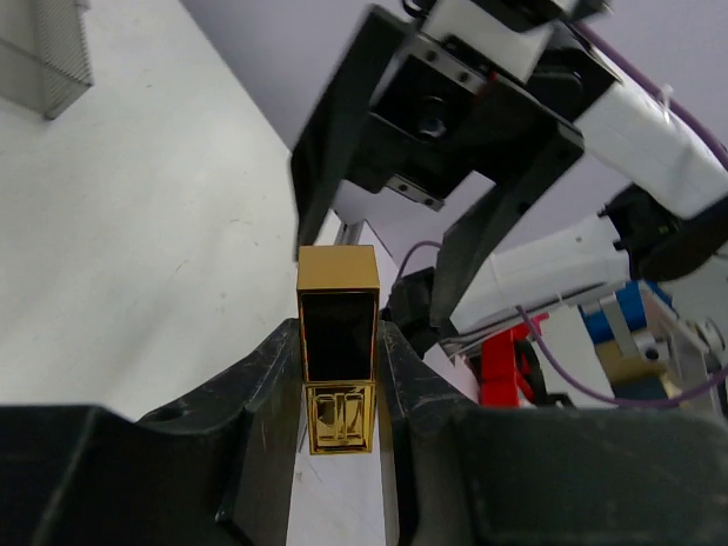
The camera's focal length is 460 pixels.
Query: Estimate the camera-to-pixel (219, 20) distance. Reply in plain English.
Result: The distance between the lens and pixel (219, 20) is 0.667 m.
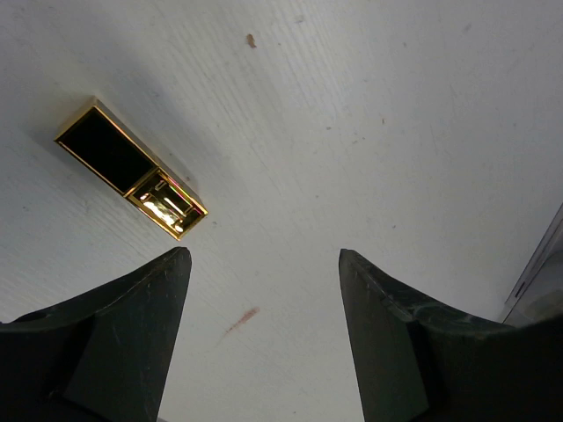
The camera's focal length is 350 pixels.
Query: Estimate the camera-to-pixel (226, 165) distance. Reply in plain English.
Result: The distance between the lens and pixel (226, 165) is 0.201 m.
